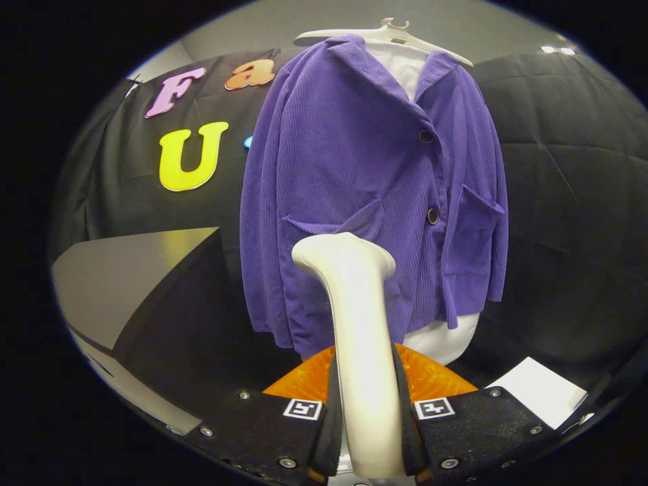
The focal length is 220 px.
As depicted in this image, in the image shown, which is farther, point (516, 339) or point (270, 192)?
point (516, 339)

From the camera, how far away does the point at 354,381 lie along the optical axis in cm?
9.0

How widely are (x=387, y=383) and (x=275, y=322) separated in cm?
24.4

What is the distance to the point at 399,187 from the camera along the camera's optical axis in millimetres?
268

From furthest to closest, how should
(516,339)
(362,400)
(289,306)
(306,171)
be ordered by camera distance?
(516,339) → (289,306) → (306,171) → (362,400)

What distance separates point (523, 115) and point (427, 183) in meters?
0.71

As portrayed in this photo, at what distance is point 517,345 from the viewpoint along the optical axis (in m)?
0.50

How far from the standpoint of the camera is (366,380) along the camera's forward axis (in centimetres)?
8.9

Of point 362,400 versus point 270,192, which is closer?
point 362,400

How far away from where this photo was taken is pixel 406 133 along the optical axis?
0.808 feet

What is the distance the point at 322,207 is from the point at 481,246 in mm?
254

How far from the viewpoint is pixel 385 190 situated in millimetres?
269

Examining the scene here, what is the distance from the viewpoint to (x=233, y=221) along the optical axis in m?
0.79

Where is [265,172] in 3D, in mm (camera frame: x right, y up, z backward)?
(-77, 101, -261)

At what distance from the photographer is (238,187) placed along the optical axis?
2.536 ft

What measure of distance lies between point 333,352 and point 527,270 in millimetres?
770

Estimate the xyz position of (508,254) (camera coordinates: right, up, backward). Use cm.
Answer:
(64.8, -3.9, -58.5)

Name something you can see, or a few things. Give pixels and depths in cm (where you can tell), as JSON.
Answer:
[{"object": "white sheet", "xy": [541, 391]}, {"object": "purple corduroy jacket", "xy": [362, 175], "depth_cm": 26.4}, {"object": "cream-white garment steamer", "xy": [356, 316], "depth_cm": 12.4}, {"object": "white hanger", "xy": [389, 32]}, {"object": "dark box-like block", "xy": [133, 283]}]
